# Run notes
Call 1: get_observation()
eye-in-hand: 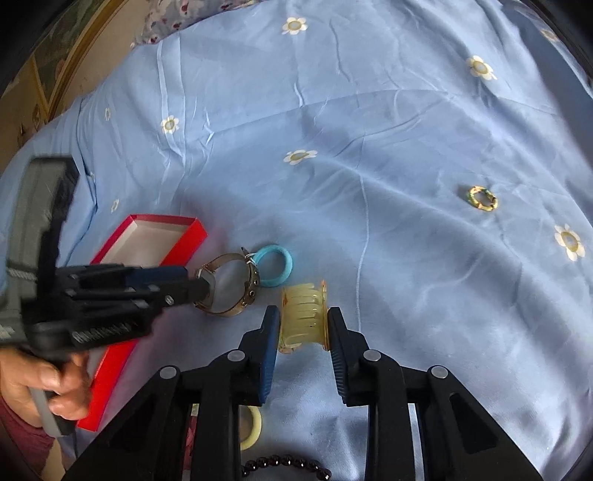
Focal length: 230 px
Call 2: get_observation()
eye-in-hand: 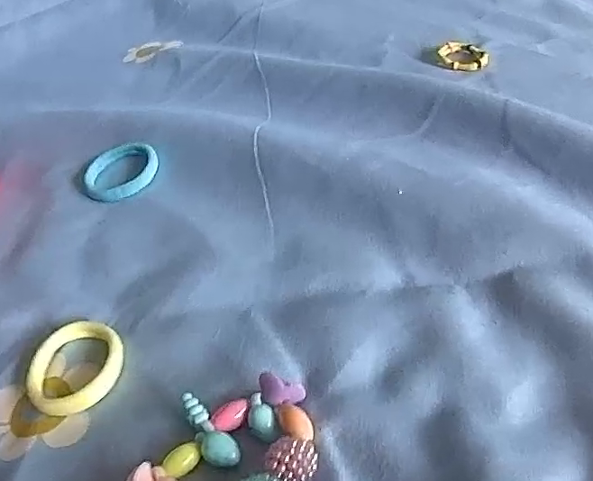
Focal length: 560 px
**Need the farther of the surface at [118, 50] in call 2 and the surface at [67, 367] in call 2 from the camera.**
The surface at [118, 50] in call 2 lies farther out.

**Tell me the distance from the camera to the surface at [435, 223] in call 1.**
The camera is 0.143 metres from the surface at [435, 223] in call 1.

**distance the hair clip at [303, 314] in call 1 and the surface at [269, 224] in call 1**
Around 0.107 metres.

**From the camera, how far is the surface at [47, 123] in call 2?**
That's 0.324 metres.

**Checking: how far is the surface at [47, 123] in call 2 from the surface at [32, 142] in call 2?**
Roughly 0.016 metres in a straight line.

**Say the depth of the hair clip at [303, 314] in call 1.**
0.115 metres, roughly.

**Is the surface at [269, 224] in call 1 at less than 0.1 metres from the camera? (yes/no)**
No

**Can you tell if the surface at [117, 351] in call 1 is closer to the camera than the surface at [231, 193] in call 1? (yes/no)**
Yes

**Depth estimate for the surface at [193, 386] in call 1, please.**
About 0.061 metres from the camera.

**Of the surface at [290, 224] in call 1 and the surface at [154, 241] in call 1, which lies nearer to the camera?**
Going with the surface at [290, 224] in call 1.

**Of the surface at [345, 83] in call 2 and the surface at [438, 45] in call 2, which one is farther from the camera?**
My answer is the surface at [438, 45] in call 2.

